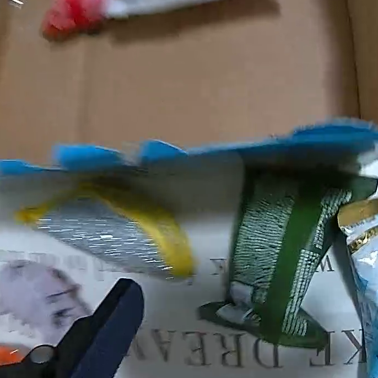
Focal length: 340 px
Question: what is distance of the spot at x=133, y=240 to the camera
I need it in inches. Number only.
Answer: 9.1

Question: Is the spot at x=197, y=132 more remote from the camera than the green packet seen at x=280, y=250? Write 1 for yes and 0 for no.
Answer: 1

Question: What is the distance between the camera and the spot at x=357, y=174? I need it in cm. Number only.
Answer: 18.0

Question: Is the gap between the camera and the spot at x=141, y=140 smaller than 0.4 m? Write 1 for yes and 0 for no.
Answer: 1

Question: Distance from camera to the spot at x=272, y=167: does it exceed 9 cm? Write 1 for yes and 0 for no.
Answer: 1

